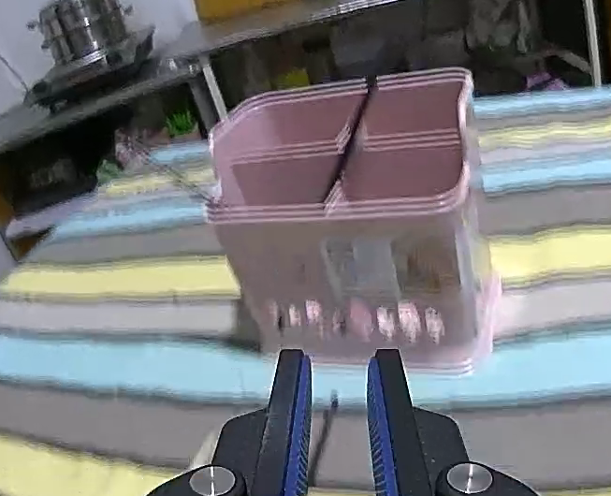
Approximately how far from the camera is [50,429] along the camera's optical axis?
0.362 m

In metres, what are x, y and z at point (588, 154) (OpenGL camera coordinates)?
(0.241, 0.078, -0.448)

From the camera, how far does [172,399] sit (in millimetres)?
357

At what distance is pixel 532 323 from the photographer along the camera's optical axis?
0.319m

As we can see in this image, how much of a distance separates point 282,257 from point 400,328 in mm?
75

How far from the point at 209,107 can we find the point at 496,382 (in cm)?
119.9

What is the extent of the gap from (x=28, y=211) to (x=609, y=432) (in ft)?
5.314

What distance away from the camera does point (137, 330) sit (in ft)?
1.406

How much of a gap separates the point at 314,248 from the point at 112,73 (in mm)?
1228

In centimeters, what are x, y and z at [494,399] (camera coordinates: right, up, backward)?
(9.8, -8.0, -28.5)

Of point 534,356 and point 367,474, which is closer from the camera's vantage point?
point 367,474

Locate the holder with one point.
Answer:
(357, 233)

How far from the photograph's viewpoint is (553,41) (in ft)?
5.190

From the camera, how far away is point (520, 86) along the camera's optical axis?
143.3 cm

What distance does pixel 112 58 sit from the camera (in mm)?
1310

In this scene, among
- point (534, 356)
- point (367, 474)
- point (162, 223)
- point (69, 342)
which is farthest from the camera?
point (162, 223)

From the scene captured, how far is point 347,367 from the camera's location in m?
0.339

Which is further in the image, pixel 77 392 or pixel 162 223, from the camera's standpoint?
pixel 162 223
